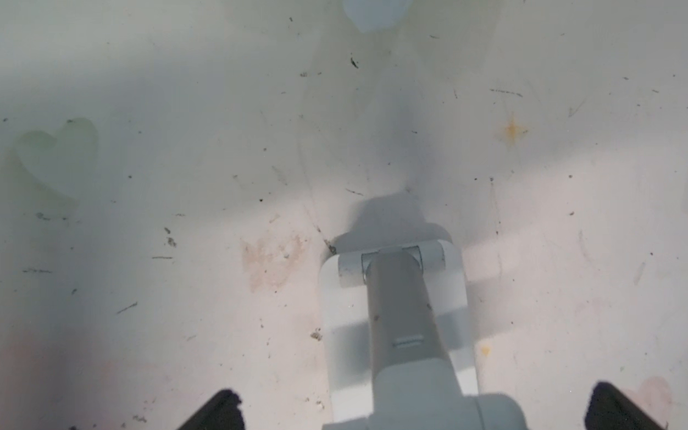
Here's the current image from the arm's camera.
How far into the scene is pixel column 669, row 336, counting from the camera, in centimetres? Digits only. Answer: 16.8
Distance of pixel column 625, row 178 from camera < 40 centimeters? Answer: yes
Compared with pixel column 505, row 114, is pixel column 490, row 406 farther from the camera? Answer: no
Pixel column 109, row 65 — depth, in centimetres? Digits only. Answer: 18.8
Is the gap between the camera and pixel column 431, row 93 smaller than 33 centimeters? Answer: yes
